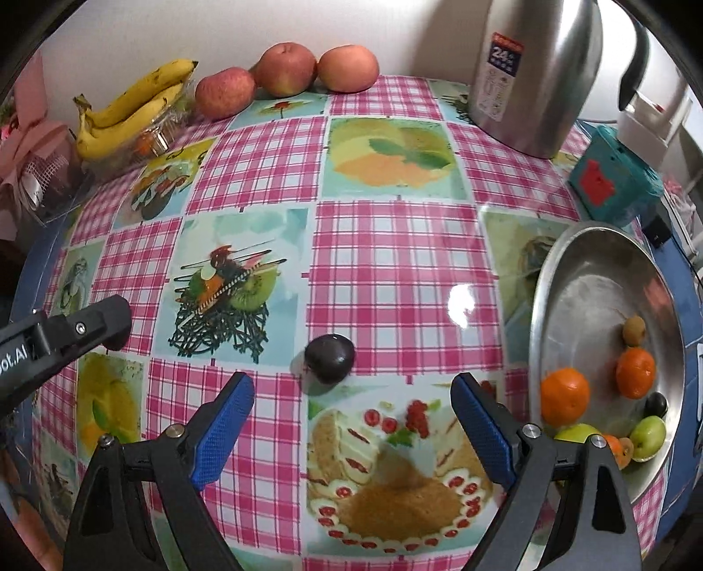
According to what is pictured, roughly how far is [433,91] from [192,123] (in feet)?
1.073

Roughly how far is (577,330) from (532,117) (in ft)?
0.663

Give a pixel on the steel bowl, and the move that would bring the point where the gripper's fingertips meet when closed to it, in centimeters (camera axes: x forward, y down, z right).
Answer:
(541, 308), offset (-0.8, -3.3, 10.4)

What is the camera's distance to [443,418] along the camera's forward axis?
0.450 ft

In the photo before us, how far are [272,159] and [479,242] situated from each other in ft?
0.613

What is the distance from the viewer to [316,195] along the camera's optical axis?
0.633 feet

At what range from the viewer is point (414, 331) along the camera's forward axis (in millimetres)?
155

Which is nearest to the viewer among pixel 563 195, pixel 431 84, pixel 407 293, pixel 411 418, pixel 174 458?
pixel 174 458

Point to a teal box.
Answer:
(611,185)

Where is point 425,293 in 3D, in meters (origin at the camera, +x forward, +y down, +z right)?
(0.162, -0.006, 0.046)

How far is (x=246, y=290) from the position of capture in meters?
0.170

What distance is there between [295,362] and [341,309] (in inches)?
1.64

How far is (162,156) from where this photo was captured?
0.241m

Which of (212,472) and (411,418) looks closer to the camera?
(212,472)

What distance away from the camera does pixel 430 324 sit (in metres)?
0.156

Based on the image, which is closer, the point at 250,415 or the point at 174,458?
the point at 174,458

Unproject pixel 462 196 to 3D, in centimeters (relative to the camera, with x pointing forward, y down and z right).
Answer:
(18.7, -8.3, 8.7)

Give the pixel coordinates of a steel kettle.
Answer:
(532, 75)

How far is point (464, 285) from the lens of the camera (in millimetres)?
163

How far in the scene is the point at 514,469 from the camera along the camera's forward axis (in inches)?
2.14
